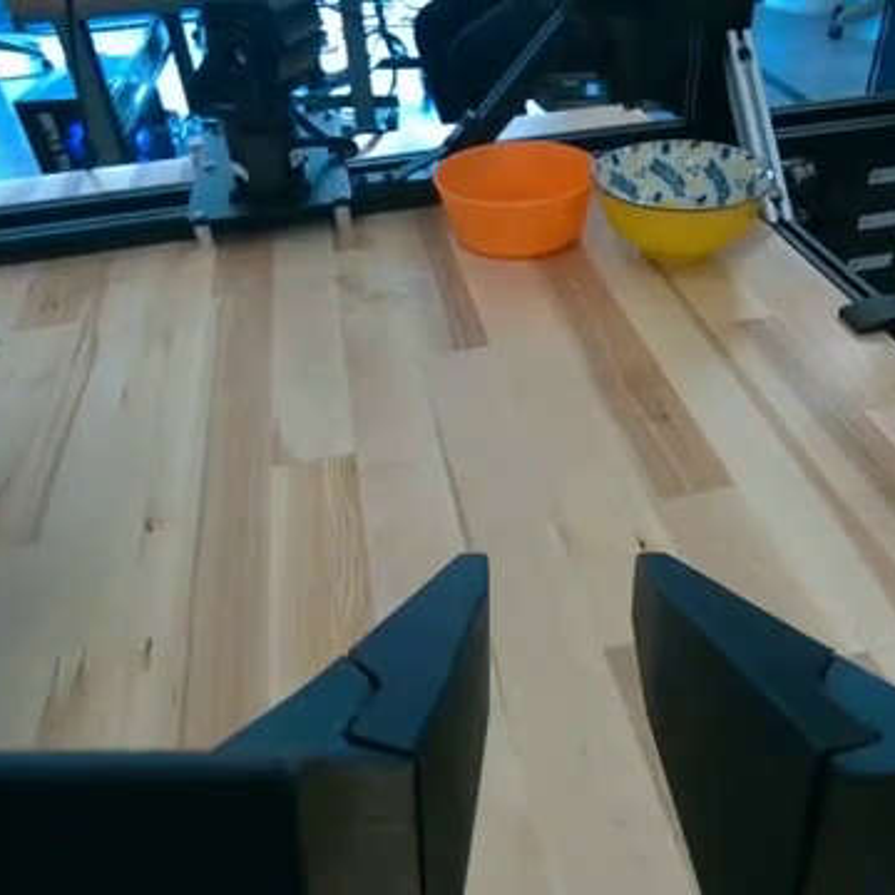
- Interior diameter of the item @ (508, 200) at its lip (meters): 0.106 m
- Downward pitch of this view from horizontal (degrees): 40°
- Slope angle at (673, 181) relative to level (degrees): 36°
